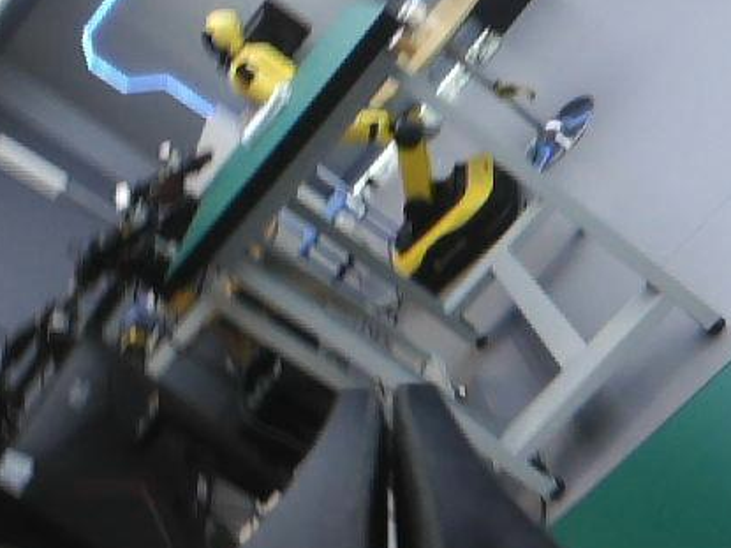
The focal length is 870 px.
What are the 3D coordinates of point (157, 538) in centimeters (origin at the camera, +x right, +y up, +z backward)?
(-44.8, -56.9, -193.8)

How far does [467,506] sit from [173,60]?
596.2 centimetres

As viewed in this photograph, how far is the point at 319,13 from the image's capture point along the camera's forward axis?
5666 mm

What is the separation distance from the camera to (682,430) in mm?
657

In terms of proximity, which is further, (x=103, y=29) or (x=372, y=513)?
(x=103, y=29)

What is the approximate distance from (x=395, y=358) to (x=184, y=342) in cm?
57.7

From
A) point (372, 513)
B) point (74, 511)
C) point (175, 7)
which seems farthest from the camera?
point (175, 7)

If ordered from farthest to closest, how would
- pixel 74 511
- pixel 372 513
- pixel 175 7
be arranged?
1. pixel 175 7
2. pixel 74 511
3. pixel 372 513

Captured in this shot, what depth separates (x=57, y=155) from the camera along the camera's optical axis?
5652mm

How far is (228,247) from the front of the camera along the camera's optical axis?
2.152 metres

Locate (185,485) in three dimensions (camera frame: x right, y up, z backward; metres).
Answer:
(-0.416, -0.488, -2.067)

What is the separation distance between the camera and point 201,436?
2.172 meters

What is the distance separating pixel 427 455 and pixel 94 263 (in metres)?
2.383

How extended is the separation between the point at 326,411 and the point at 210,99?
12.010ft

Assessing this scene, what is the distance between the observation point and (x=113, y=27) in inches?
222.40

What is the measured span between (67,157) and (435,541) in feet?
19.623

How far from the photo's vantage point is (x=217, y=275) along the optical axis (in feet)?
7.273

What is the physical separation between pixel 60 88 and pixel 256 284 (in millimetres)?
4237

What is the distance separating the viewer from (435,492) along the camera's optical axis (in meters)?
0.089

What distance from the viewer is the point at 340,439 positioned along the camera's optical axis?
0.101 meters

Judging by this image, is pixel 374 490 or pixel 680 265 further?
pixel 680 265

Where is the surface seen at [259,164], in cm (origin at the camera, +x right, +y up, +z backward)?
(-26.1, 27.1, -214.2)

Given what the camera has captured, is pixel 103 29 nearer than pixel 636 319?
No
